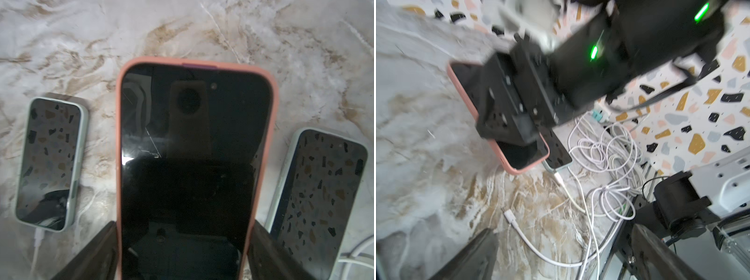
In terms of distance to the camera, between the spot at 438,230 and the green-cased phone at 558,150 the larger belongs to the green-cased phone at 558,150.
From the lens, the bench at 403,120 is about 23 cm away.
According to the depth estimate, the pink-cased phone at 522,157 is 19 cm from the camera.
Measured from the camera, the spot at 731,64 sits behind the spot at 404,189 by 23 cm.
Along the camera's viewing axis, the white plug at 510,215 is 22 cm out.
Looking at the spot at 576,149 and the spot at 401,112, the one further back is the spot at 576,149.
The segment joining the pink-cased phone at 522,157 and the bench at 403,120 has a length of 19 cm.
